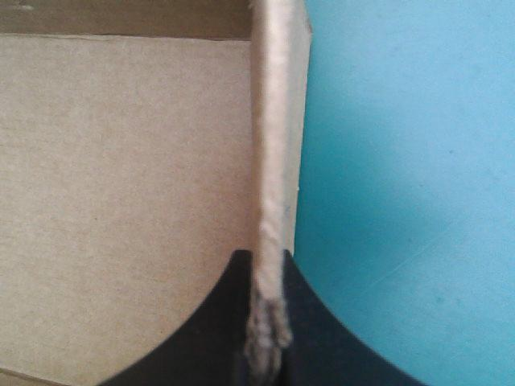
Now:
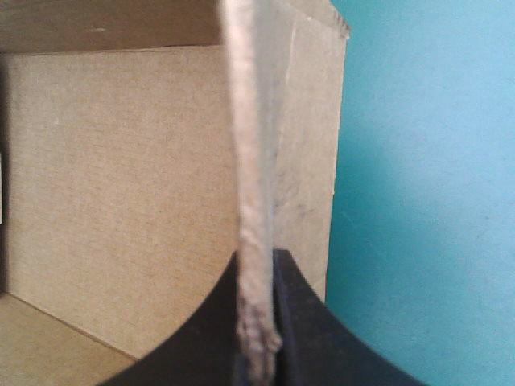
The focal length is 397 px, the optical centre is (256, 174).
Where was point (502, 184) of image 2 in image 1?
[413, 188]
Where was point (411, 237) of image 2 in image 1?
hidden
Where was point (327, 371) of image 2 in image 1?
on the gripper
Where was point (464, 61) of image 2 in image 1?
out of view
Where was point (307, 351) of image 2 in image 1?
on the gripper
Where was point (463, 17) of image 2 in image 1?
out of view
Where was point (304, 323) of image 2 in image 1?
on the gripper
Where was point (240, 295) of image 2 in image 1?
on the gripper
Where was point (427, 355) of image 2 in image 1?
out of view
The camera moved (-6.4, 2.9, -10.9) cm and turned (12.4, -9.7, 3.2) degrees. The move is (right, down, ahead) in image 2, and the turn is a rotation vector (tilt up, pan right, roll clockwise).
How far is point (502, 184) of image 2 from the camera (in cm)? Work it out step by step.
Same point in image 1: (413, 188)
Lens distortion: small
With the camera's turn undone = (413, 188) rotated by (-12.4, 9.7, -3.2) degrees = (507, 269)
Shift in y = 269 - 184 = 85 px
Pixels from centre = 269 - 174 = 95 px
Depth = (focal length * move down - pixels from centre * move ahead) / shift = (397 * 2.9 - 95 * (-10.9)) / 85 = (1151.3 - (-1035.5)) / 85 = 2186.8 / 85 = 25.7 cm
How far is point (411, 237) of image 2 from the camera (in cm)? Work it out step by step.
Same point in image 1: hidden, so can't triangulate
Depth ~ 27.5 cm
